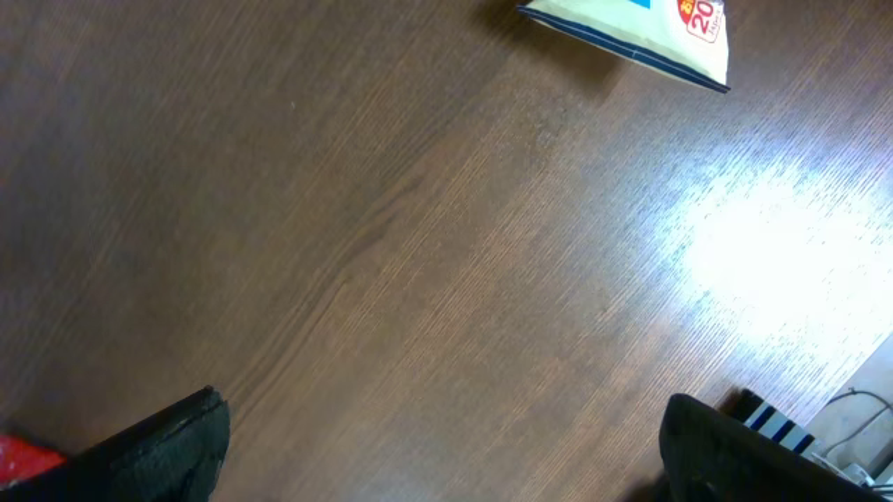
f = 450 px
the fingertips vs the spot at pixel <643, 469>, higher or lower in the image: higher
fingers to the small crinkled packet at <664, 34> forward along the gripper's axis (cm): 23.3
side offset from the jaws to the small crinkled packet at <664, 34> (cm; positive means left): -13.4
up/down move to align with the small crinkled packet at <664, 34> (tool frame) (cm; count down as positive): -7.7
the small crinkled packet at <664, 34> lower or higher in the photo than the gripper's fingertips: higher
